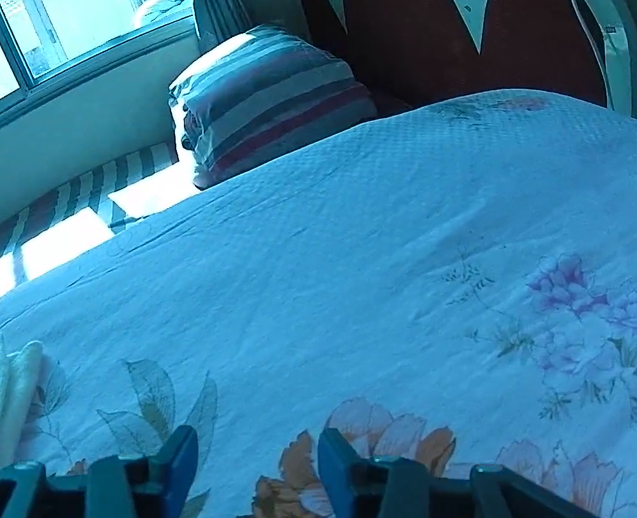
Prompt: What is the depth value of the striped pillow at [272, 104]?
Response: 116.6 cm

Prompt: i need the depth for the scalloped red headboard at [462, 21]
Response: 91.9 cm

Prompt: Would you say point [579, 118] lies more than 90 cm from where the camera is?
Response: no

Prompt: From the camera's point of view, is the bed at [399, 251] or point [165, 171] farther away?
Response: point [165, 171]

